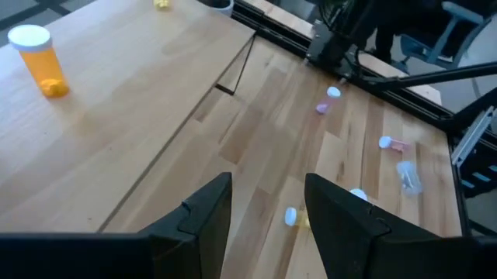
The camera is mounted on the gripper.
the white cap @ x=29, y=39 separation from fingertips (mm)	223
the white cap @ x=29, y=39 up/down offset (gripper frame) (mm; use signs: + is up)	64
